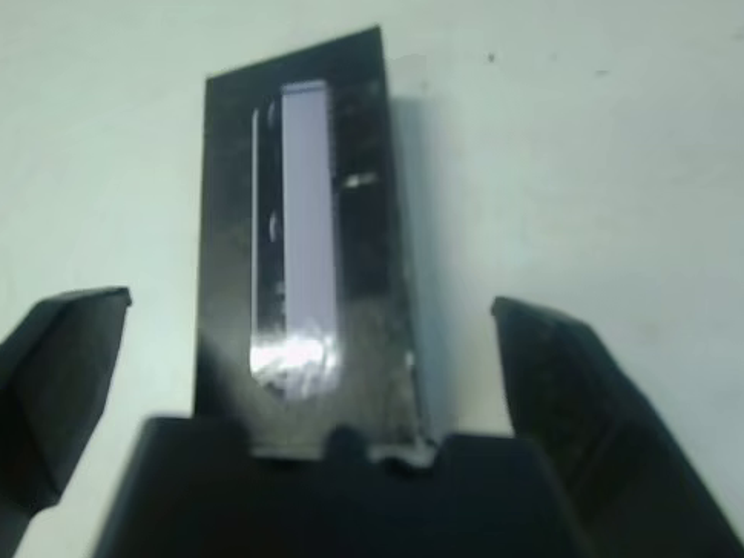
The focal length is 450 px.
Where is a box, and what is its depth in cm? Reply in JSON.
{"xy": [307, 341], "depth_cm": 10.5}
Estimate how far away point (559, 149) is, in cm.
12.1
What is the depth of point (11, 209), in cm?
19.1
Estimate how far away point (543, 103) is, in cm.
12.6
